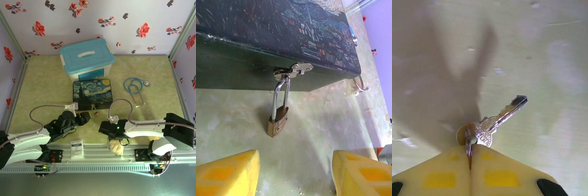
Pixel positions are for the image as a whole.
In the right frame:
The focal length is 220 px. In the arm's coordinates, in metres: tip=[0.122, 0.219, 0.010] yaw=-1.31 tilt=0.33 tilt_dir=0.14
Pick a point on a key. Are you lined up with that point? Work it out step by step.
Key: pixel (496, 118)
Where the gripper would land: (469, 153)
Offset right in the picture ≈ 0.012 m
Offset up in the picture ≈ 0.015 m
Picture right, in the arm's axes = (cos(yaw), sin(yaw)) = (cos(-1.31), sin(-1.31)) = (0.258, -0.966)
Picture up, in the arm's axes = (-sin(yaw), cos(yaw)) = (0.966, 0.258)
Move = offset right × picture right + offset up × picture up = 0.012 × (0.258, -0.966) + 0.015 × (0.966, 0.258) = (0.018, -0.008) m
Goal = tip + move = (0.122, 0.219) + (0.018, -0.008) = (0.140, 0.211) m
Distance to move = √(0.018² + (-0.008)²) = 0.01970 m
Lined up (within 0.02 m)? 0.01970 < 0.02, so yes
